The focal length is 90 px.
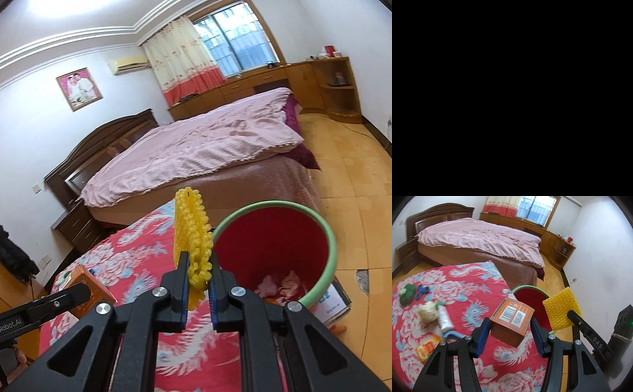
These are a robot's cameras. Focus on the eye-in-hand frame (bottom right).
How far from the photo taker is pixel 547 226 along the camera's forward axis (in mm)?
2320

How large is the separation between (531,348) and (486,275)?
31.4cm

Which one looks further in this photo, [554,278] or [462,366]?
[554,278]

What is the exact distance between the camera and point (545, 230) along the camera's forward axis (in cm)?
215.4

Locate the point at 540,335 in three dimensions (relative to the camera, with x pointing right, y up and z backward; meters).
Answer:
(0.029, -0.039, -0.083)

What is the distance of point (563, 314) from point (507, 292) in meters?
0.216

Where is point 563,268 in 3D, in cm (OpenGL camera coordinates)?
(135.7, 72.2, -208.6)

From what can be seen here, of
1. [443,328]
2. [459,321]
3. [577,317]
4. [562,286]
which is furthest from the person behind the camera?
[562,286]

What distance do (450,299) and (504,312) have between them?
0.231 meters

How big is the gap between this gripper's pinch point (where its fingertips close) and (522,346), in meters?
0.140

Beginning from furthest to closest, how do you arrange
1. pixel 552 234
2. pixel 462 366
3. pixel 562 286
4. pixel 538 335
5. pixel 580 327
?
pixel 552 234 > pixel 562 286 > pixel 580 327 > pixel 538 335 > pixel 462 366

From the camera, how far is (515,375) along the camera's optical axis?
0.165 metres

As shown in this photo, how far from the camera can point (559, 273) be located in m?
2.069

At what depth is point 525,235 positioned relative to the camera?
4.916 feet

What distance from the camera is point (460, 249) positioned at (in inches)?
28.12

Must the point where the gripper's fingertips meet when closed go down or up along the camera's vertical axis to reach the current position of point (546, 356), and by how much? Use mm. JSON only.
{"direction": "down", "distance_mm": 18}

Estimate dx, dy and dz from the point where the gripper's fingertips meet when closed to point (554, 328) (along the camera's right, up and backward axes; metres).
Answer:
(0.090, -0.034, -0.043)

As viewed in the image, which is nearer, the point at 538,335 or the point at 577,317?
the point at 538,335

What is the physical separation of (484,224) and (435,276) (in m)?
2.043

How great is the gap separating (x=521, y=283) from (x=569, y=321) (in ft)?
2.167

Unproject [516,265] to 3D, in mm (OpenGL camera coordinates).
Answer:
(39, 250, -730)

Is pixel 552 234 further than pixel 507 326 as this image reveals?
Yes

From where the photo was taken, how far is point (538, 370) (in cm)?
18.2

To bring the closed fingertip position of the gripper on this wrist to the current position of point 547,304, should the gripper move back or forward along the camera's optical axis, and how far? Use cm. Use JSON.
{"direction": "forward", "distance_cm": 6.8}

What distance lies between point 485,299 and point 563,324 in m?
0.234

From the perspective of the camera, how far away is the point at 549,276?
1.790 metres

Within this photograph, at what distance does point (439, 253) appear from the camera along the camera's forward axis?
2.564 ft
